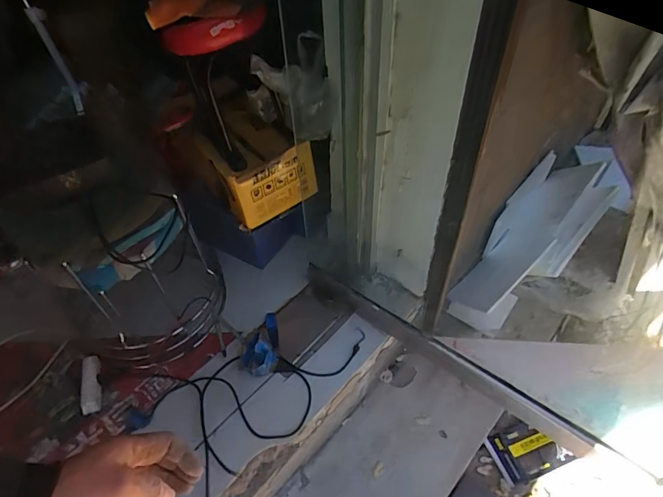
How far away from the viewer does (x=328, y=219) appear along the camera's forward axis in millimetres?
1141

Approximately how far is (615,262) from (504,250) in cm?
34.9

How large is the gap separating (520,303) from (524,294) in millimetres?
34

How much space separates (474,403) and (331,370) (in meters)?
0.367

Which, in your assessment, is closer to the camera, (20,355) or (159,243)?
(159,243)

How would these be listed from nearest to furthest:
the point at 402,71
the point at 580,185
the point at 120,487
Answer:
the point at 120,487
the point at 402,71
the point at 580,185

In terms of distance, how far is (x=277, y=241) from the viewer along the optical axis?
1.216 m

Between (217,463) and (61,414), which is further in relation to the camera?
(61,414)

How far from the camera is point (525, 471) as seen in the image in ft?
3.370

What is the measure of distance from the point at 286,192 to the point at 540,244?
71.1cm

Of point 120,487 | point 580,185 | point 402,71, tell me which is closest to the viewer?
point 120,487

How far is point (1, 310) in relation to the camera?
1.370 meters

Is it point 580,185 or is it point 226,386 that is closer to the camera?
point 226,386

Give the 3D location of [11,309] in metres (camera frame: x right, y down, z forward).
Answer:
(-1.016, 0.195, 1.354)

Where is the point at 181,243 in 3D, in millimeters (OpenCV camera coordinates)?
(-380, -12, 1077)

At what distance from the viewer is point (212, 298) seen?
1.000m

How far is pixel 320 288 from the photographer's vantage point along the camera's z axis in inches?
42.18

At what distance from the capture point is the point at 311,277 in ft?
3.556

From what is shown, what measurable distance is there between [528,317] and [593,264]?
315mm

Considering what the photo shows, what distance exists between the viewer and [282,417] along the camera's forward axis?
892 millimetres

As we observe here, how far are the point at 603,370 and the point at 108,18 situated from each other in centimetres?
150.0

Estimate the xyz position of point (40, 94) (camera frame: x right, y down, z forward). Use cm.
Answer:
(-97.9, -51.9, 143.5)

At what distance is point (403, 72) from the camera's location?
0.821 meters
